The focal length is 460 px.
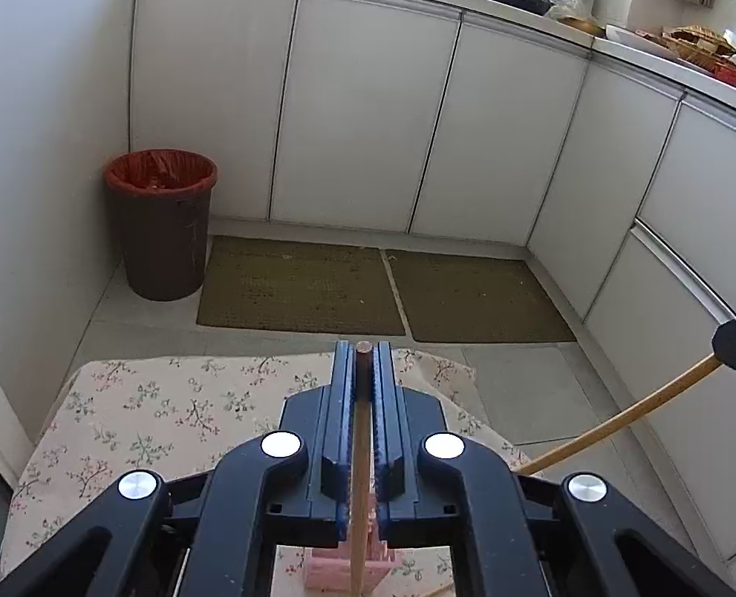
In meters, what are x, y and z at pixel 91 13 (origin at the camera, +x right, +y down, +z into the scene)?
(-0.530, -0.521, 0.623)

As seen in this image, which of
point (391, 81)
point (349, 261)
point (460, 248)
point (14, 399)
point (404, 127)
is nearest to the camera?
point (14, 399)

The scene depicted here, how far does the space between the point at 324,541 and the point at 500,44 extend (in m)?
1.200

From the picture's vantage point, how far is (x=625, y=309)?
3.164 feet

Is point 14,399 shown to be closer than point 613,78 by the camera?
Yes

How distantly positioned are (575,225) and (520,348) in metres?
0.372

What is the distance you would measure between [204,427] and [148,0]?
951 mm

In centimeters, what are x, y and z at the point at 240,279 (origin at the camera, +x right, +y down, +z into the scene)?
(-32.7, -4.4, 114.6)

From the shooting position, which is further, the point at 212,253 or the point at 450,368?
the point at 212,253

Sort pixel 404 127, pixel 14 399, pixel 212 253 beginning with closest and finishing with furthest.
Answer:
pixel 14 399, pixel 404 127, pixel 212 253

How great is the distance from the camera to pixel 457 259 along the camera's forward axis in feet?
4.684

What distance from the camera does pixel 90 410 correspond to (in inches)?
18.60

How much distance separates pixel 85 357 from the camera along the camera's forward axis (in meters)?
0.837

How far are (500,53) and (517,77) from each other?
0.275ft

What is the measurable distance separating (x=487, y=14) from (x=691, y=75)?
52.1 centimetres

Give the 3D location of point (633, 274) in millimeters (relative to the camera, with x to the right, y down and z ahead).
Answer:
(615, -40, 938)

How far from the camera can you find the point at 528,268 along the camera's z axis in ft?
4.807

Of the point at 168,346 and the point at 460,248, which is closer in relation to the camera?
the point at 168,346

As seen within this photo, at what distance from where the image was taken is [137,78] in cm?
92.9

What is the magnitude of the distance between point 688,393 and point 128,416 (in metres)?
0.971

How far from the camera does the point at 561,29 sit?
0.968 m

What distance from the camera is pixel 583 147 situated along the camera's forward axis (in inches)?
43.73

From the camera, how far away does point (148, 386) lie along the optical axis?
52.0cm
